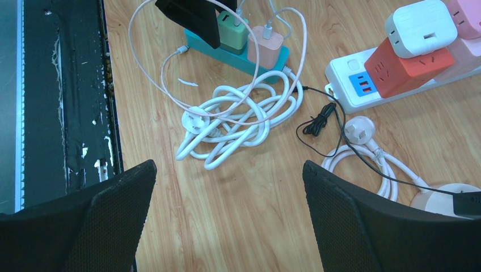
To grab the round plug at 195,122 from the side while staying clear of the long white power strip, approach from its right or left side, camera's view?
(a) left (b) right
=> (a)
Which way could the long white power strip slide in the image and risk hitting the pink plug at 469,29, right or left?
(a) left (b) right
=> (b)
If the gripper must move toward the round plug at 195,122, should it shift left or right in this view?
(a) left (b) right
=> (a)
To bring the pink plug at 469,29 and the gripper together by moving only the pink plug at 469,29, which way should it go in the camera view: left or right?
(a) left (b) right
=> (a)
